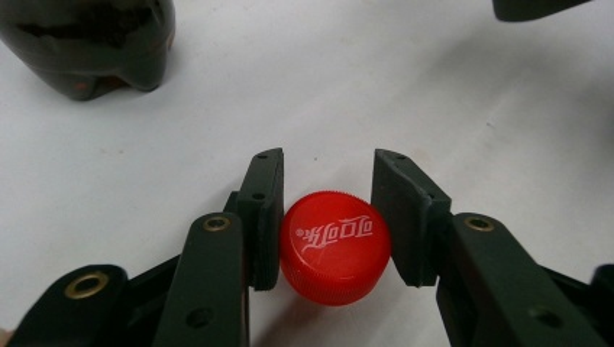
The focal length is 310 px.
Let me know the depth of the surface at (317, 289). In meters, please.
0.072

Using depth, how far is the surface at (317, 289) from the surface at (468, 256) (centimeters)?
3.3

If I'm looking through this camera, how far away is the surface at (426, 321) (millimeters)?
102

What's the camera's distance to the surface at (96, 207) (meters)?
0.105

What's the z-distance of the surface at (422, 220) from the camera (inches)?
3.0

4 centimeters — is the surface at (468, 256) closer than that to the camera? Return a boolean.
False

